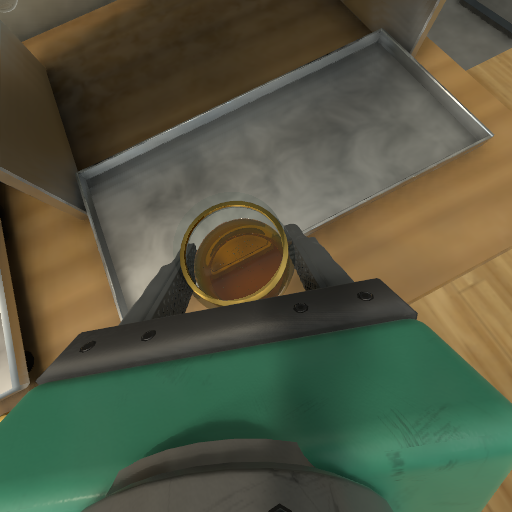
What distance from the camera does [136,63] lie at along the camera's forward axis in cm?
35.5

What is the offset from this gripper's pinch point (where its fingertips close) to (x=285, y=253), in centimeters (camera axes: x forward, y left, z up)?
(-6.3, -2.9, -0.7)

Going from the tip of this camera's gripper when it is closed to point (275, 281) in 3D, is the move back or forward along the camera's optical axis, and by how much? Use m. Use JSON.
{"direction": "back", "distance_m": 0.067}

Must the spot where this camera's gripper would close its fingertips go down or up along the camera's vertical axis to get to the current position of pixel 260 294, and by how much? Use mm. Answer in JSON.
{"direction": "down", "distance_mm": 29}

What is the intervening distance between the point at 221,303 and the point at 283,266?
0.040 metres

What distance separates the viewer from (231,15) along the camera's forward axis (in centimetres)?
36.6

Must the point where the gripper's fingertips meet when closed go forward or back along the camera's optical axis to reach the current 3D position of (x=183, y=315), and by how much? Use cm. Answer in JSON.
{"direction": "back", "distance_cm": 10.9}

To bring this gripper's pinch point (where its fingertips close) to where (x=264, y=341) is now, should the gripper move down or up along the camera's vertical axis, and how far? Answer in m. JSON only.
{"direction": "down", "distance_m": 0.032}

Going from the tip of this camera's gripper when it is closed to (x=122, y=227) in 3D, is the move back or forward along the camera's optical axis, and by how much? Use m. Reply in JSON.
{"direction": "forward", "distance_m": 0.090}

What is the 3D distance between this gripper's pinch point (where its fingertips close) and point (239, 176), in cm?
13.6

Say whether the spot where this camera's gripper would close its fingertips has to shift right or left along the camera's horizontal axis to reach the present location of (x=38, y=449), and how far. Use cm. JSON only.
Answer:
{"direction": "left", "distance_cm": 3.2}

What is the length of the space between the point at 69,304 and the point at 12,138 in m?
0.186

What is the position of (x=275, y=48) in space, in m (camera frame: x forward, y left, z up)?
(0.338, -0.031, 0.329)

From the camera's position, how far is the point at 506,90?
4.355 feet

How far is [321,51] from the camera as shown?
0.329 meters

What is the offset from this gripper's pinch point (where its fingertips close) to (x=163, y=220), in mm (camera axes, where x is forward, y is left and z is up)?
(88, 106, 37)

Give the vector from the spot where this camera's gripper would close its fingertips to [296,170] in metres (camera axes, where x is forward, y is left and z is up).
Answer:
(0.091, -0.065, 0.103)

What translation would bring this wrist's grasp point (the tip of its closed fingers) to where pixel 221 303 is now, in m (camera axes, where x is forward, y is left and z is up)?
(-0.067, 0.007, -0.034)

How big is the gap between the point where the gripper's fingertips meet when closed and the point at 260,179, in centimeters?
13.1

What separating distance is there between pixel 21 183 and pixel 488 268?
5.432ft
